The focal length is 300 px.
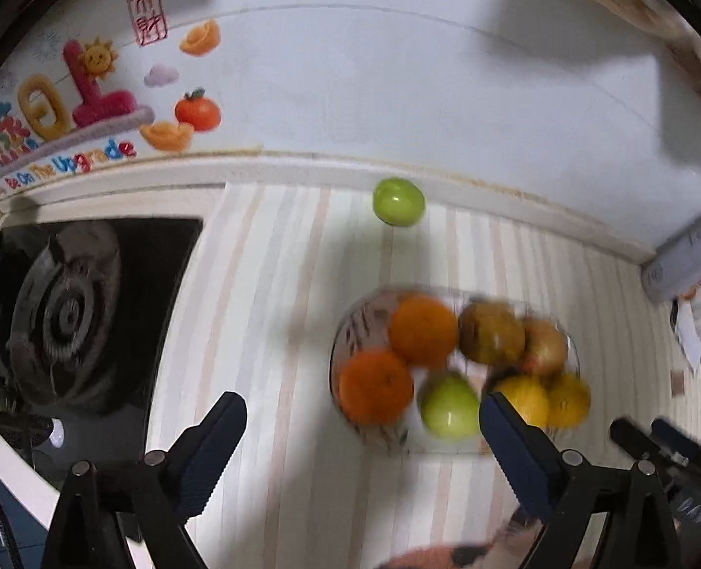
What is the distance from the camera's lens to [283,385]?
0.885 feet

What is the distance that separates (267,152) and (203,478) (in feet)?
1.171

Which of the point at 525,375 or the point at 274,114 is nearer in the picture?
the point at 525,375

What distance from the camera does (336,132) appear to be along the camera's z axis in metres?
0.309

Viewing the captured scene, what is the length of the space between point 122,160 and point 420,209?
439 mm

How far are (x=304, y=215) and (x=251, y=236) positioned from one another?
6.7cm

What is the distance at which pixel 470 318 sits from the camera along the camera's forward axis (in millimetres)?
256

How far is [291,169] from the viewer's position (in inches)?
13.73

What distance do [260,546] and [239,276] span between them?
0.286 meters

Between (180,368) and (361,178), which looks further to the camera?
(361,178)

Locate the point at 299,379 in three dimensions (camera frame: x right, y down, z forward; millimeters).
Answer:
(-49, 89, 273)

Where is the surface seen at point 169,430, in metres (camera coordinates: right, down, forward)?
(-0.187, 0.144, 0.239)

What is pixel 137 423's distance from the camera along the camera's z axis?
0.234 m

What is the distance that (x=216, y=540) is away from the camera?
0.193 m

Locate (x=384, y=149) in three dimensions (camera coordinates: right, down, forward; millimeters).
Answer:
(38, -157, 324)

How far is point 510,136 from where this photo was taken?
0.880ft

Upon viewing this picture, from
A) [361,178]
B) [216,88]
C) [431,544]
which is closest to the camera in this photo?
[431,544]

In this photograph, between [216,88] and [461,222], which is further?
[461,222]

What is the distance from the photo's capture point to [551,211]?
34.1cm

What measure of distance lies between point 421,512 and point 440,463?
0.176ft

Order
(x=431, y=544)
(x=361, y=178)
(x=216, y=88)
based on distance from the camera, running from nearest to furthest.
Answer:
1. (x=431, y=544)
2. (x=216, y=88)
3. (x=361, y=178)

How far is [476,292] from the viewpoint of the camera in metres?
0.324

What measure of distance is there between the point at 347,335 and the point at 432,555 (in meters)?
0.246
